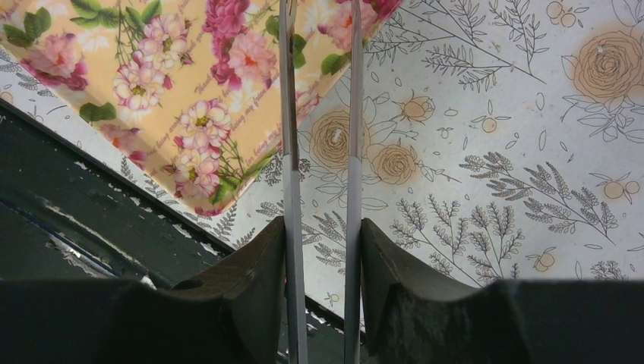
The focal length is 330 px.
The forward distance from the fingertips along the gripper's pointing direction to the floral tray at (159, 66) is 0.125 m.
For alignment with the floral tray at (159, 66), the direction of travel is left.
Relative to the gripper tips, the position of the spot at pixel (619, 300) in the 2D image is lower.
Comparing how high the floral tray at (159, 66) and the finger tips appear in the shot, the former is higher.
